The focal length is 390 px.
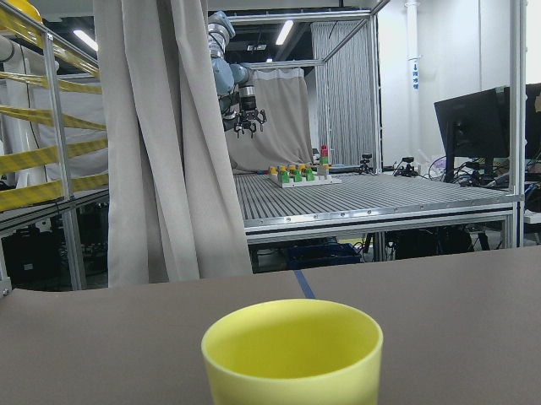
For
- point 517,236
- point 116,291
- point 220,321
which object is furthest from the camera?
point 517,236

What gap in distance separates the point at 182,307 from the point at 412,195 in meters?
1.098

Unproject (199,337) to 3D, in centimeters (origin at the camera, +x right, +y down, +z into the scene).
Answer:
(-6.6, 12.3, 36.6)

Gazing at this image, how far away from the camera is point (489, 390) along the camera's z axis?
0.842 feet

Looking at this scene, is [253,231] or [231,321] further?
[253,231]

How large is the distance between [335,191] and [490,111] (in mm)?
836

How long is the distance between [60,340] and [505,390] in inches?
14.82

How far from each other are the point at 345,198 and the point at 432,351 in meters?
1.112

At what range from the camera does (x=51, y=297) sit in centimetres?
49.8

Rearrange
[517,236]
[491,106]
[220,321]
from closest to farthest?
[220,321], [517,236], [491,106]

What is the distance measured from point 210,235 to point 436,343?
769 mm

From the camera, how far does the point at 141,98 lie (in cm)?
95.8

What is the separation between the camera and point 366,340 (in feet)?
0.587

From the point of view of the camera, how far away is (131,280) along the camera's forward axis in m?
1.001

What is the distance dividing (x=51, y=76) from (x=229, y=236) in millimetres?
1646

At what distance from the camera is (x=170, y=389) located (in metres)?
0.288

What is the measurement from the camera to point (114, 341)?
0.368 metres

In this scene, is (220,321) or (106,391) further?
(106,391)

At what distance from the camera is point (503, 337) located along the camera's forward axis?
0.322 meters

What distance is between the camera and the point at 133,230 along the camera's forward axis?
100.1 centimetres

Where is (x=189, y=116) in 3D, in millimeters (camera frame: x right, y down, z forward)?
(-208, -228, 1009)

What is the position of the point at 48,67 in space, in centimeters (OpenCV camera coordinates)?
(-116.7, -72.0, 205.7)
